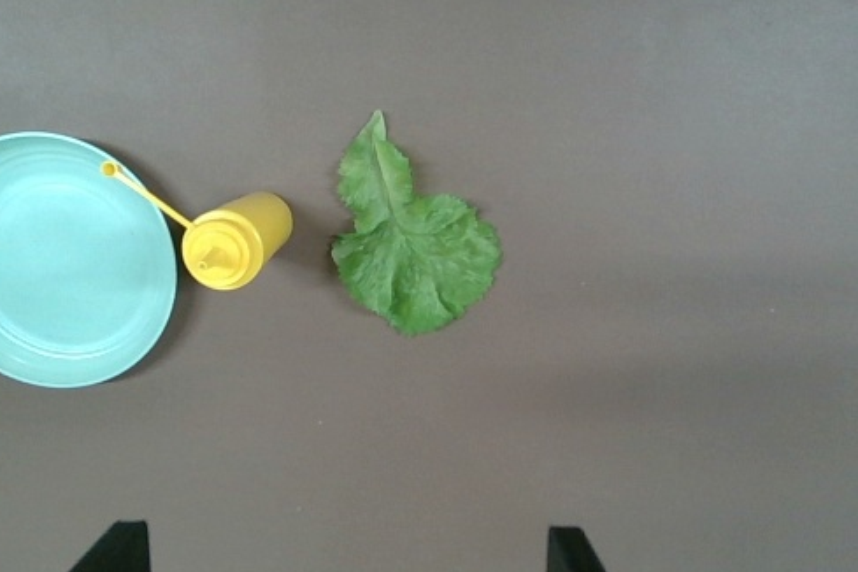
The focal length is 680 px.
Is 80 centimeters more than the distance from the fingertips to the green lettuce leaf? Reply YES or NO.
Answer: YES
